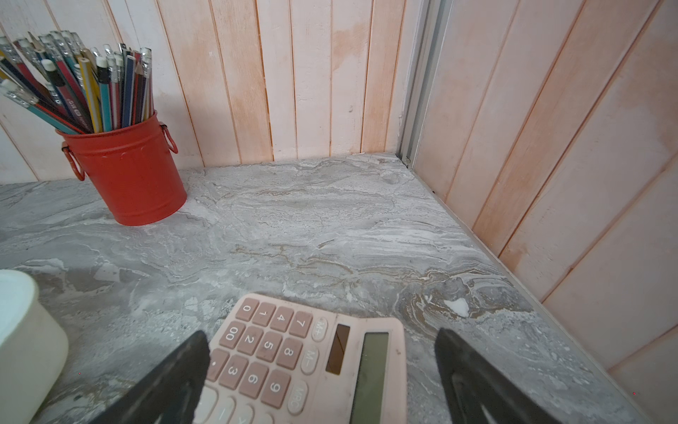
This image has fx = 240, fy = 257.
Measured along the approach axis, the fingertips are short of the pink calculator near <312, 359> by 4.4 cm.
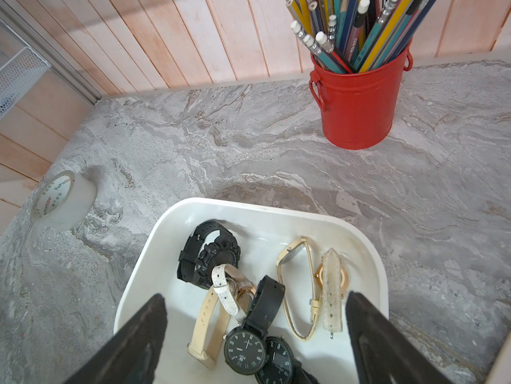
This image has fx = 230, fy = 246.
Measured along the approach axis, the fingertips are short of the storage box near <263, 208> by 14.0 cm.
